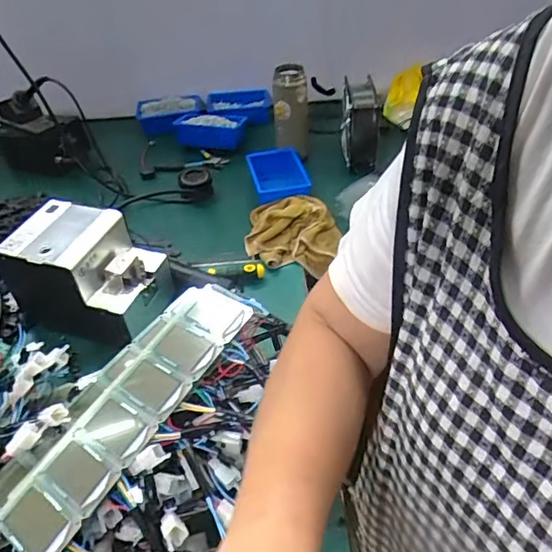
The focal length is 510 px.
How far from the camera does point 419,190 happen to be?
0.286m

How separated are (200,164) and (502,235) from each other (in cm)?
88.9

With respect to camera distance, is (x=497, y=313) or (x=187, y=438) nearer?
(x=497, y=313)

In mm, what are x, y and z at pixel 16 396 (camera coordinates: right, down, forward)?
(-267, 124, 525)

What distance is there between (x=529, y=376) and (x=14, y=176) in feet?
3.720

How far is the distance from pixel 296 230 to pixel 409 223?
55.4 centimetres

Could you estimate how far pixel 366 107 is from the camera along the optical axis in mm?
948

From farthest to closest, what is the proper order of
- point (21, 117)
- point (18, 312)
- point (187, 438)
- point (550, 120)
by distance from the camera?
1. point (21, 117)
2. point (18, 312)
3. point (187, 438)
4. point (550, 120)

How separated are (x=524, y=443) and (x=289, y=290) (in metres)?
0.570

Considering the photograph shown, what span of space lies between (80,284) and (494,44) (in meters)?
0.552

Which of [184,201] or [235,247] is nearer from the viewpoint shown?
[184,201]

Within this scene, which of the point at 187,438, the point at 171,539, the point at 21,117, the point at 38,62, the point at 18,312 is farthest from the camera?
the point at 21,117

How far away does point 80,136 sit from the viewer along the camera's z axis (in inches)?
41.88

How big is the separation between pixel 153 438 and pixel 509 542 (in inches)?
12.65

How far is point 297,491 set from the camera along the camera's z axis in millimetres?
243

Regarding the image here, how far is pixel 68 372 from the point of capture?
0.559 m

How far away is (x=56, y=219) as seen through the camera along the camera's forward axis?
0.702 m

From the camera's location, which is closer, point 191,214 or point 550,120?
point 550,120

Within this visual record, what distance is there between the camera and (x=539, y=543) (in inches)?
8.94

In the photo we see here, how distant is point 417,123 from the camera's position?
291 millimetres

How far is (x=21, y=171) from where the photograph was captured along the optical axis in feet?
3.591

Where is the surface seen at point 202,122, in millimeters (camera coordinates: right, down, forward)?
(-162, -338, 1123)

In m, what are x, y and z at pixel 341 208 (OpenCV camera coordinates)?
(0.118, -0.122, 0.922)
